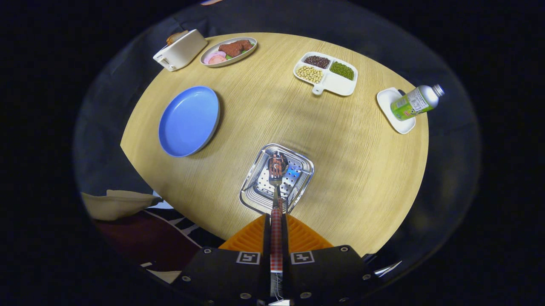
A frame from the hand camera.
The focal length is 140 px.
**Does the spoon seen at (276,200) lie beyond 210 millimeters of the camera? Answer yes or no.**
No.

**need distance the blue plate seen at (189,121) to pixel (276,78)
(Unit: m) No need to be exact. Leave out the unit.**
0.25

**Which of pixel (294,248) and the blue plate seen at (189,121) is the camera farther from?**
blue plate seen at (189,121)

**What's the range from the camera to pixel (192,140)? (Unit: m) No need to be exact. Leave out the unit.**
0.29

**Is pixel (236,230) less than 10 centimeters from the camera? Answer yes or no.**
No.

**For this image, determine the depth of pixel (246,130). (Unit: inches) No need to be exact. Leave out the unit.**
11

